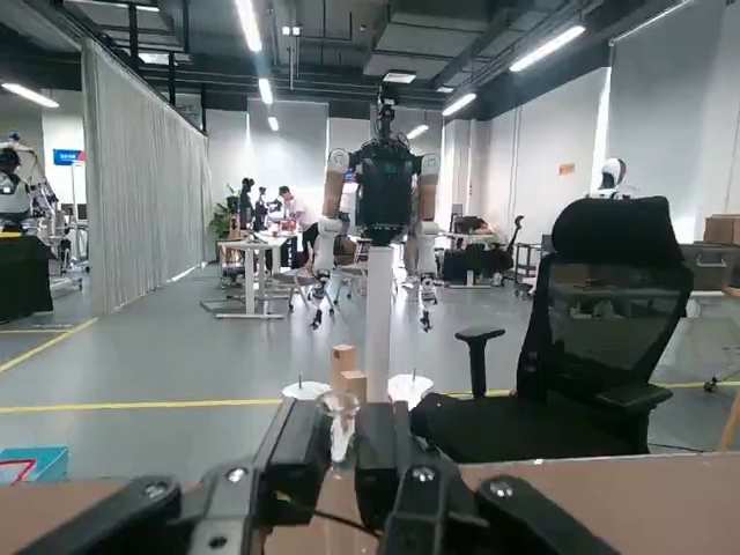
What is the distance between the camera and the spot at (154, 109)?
5.49 meters.
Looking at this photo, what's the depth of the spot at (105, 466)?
1.85 meters.
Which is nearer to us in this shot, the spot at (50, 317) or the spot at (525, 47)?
The spot at (50, 317).
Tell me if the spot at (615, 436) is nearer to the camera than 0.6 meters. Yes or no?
No.
